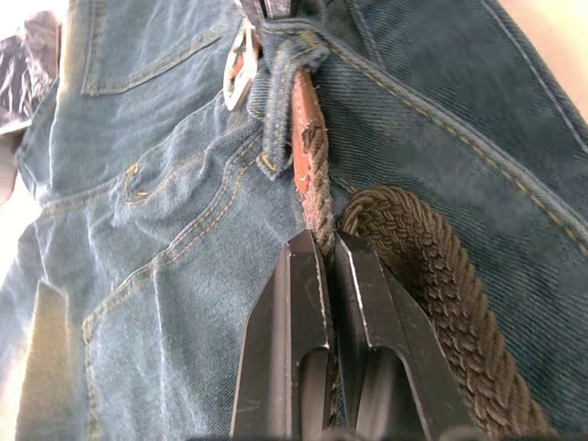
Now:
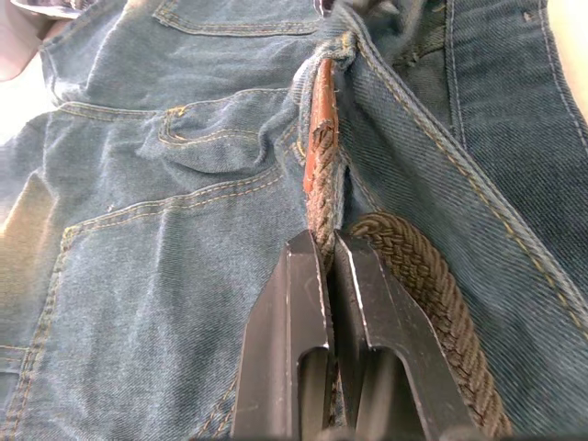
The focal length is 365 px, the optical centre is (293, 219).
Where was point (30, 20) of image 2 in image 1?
[2, 143]
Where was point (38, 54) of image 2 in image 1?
[17, 169]
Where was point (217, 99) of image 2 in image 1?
[162, 141]
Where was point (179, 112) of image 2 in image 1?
[135, 169]
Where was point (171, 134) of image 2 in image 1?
[134, 194]
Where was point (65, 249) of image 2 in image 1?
[88, 341]
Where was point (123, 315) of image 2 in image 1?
[151, 389]
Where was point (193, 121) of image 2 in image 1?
[148, 172]
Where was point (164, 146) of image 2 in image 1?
[130, 208]
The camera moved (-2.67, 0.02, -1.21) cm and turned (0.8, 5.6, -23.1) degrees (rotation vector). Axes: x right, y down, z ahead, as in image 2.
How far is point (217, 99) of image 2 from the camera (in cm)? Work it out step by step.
In image 1: (162, 141)
Lens distortion: small
Without the rotation = (162, 141) rotated by (-0.8, -5.6, 23.1) degrees = (164, 90)
Shift in x = 164 − 217 = -53 px
Pixels from centre = 164 − 293 = -129 px
Depth = (focal length × move right − pixels from centre × move ahead) ÷ shift = (365 × (-2.67) − (-129) × (-1.21)) ÷ (-53) = (-974.55 − 156.09) ÷ (-53) = -1130.64 ÷ (-53) = 21.3 cm
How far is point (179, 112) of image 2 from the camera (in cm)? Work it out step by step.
In image 1: (135, 169)
Lens distortion: small
Without the rotation = (135, 169) rotated by (-0.8, -5.6, 23.1) degrees = (126, 104)
Shift in x = 126 − 179 = -53 px
Pixels from centre = 126 − 293 = -167 px
Depth = (focal length × move right − pixels from centre × move ahead) ÷ shift = (365 × (-2.67) − (-167) × (-1.21)) ÷ (-53) = (-974.55 − 202.07) ÷ (-53) = -1176.62 ÷ (-53) = 22.2 cm
